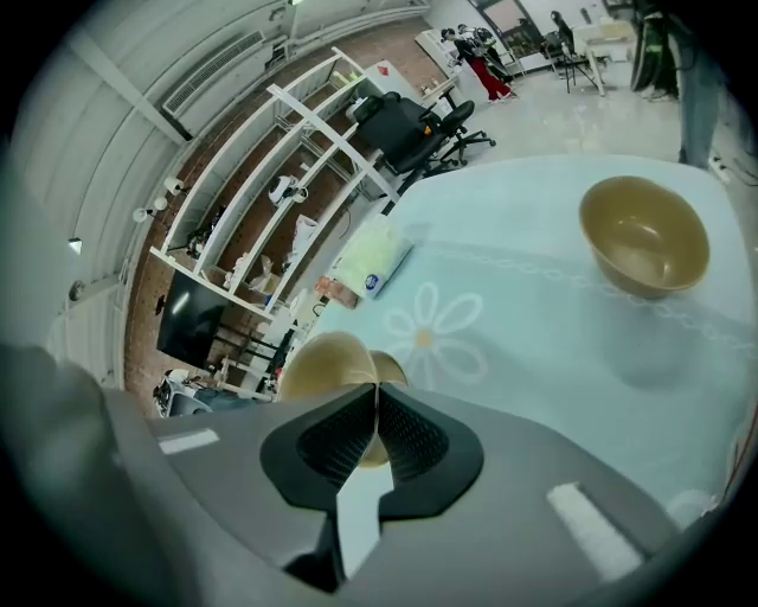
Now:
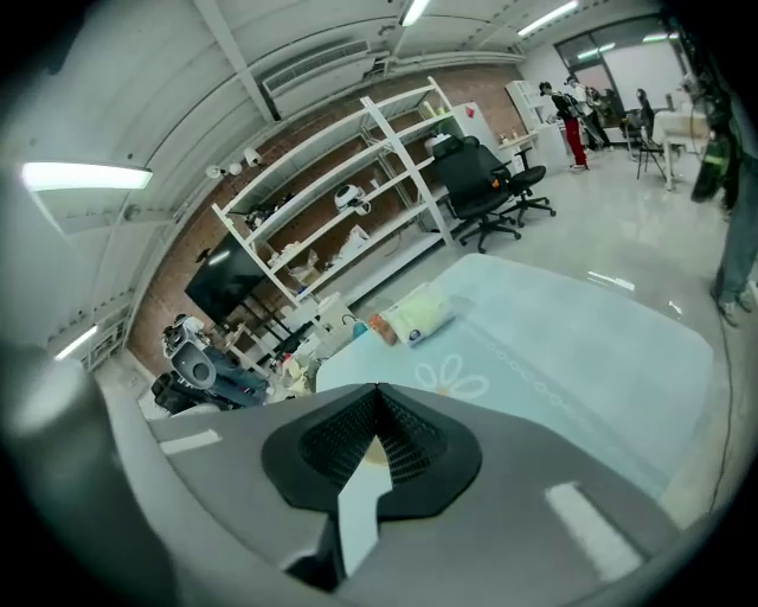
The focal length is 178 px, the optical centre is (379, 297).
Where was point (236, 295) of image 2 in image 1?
[208, 333]
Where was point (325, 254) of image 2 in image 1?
[279, 256]
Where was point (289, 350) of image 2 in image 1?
[279, 365]
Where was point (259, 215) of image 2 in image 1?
[199, 240]
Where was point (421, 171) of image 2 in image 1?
[349, 140]
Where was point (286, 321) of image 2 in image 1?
[266, 339]
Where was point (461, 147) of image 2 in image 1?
[382, 104]
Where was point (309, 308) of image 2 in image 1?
[283, 316]
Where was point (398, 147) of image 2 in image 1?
[318, 123]
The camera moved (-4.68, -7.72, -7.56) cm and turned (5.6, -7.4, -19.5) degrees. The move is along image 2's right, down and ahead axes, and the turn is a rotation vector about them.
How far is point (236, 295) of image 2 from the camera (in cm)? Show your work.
Same point in image 1: (208, 333)
Lens distortion: too large to triangulate
Depth ≈ 191.5 cm
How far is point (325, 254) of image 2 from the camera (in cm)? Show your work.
Same point in image 1: (279, 256)
Lens distortion: too large to triangulate
Depth ≈ 243.0 cm
